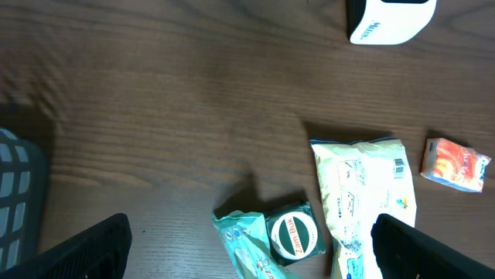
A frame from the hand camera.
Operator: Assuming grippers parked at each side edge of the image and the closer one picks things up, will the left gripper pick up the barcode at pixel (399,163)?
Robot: No.
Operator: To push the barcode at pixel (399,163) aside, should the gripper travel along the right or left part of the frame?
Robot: Right.
